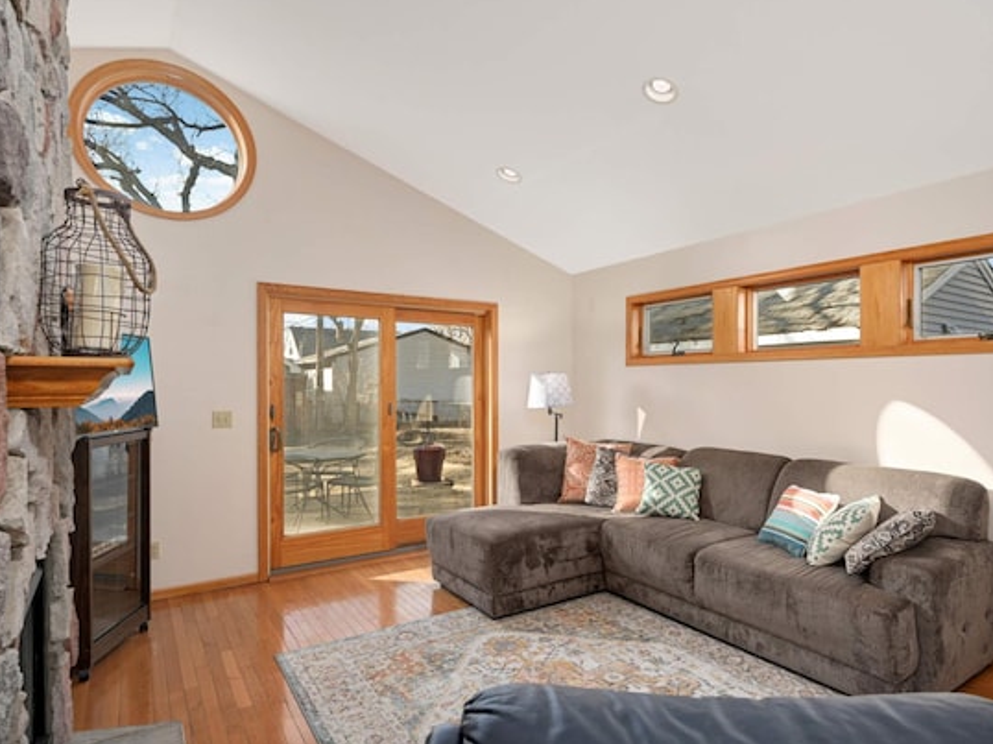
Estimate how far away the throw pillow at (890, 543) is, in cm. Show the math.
Endpoints: (844, 563), (936, 513)
True size ~ 45.2 cm
Apparent size = sqrt((936 - 844)**2 + (563 - 513)**2) = 105 px
Focal length ~ 610 px
Distance from the camera = focal length * true size / apparent size = 610 * 45.2 / 105 = 262.6 cm
